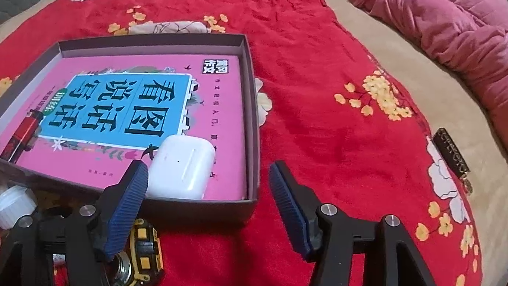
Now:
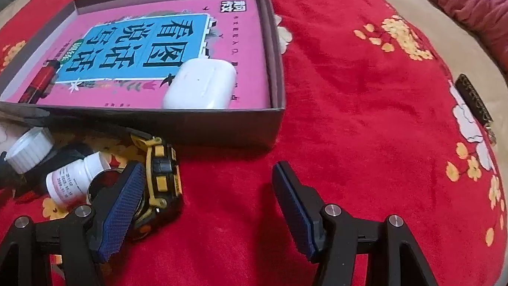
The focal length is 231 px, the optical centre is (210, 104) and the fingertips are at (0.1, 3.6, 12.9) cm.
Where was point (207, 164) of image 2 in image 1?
[187, 237]
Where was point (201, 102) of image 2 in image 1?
[181, 186]
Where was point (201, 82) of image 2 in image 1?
[181, 164]
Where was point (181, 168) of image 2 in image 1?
[163, 242]
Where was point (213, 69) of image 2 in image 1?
[193, 150]
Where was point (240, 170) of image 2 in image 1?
[217, 247]
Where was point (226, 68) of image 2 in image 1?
[206, 148]
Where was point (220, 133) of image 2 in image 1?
[198, 215]
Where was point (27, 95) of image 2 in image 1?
[11, 147]
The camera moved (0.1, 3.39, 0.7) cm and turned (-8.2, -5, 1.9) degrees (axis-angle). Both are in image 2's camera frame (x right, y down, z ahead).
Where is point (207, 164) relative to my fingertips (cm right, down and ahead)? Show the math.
In image 1: (187, 237)
Lens distortion: too large to triangulate
Depth by eye: about 14.5 cm
Right of the camera = (x - centre x) * depth / focal length = (207 - 210) * 14.5 / 231 = -0.2 cm
Down from the camera = (y - centre y) * depth / focal length = (164 - 104) * 14.5 / 231 = 3.8 cm
From the fingertips = (right, down, depth) - fingertips = (-0.2, 3.8, 14.5) - (0.1, 3.6, 12.9) = (-0.3, 0.2, 1.6) cm
Between the fingers? maybe
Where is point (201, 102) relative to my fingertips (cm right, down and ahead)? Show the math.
In image 1: (181, 186)
Lens distortion: too large to triangulate
Depth by eye: about 14.0 cm
Right of the camera = (x - centre x) * depth / focal length = (201 - 210) * 14.0 / 231 = -0.5 cm
Down from the camera = (y - centre y) * depth / focal length = (102 - 104) * 14.0 / 231 = -0.1 cm
From the fingertips = (right, down, depth) - fingertips = (-0.5, -0.1, 14.0) - (0.1, 3.6, 12.9) = (-0.6, -3.7, 1.1) cm
Between the fingers? no
